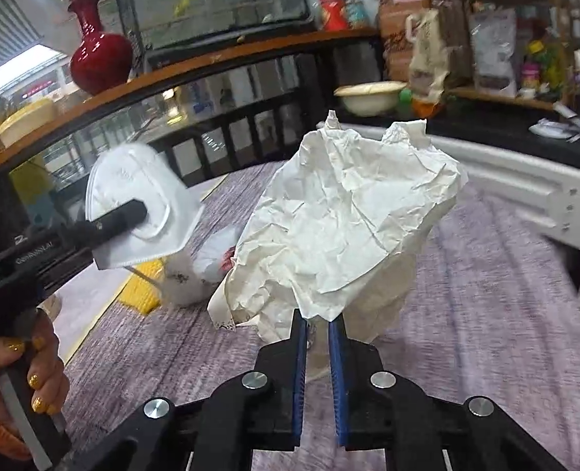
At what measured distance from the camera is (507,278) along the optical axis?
25.0 cm

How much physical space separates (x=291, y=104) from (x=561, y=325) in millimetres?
1536

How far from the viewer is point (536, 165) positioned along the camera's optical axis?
0.42 m

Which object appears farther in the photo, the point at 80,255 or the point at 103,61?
the point at 103,61

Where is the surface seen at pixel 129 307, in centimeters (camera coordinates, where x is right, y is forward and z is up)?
(-20.6, 36.3, -8.9)

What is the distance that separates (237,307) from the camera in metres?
0.16

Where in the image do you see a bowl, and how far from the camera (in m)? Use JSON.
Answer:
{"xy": [369, 95], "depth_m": 0.724}

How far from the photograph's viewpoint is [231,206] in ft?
1.78

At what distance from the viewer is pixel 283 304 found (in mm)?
147

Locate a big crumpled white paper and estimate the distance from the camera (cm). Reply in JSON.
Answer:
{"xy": [347, 222], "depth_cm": 14.4}

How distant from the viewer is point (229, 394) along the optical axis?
0.07 meters

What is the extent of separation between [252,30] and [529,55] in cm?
77.7

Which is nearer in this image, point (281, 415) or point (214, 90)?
point (281, 415)

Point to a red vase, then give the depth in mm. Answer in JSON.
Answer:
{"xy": [100, 57], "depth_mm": 751}

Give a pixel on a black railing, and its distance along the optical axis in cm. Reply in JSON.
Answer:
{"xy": [229, 142], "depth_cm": 144.0}

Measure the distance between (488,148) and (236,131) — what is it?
118.9 centimetres

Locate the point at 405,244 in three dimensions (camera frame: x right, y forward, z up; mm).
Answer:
(50, 131, -4)

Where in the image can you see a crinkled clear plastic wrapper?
(193,273)

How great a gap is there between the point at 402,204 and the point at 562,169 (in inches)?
19.28

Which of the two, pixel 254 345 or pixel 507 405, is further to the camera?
pixel 254 345

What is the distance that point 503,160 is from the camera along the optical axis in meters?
0.48

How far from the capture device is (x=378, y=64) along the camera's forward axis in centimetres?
101.3
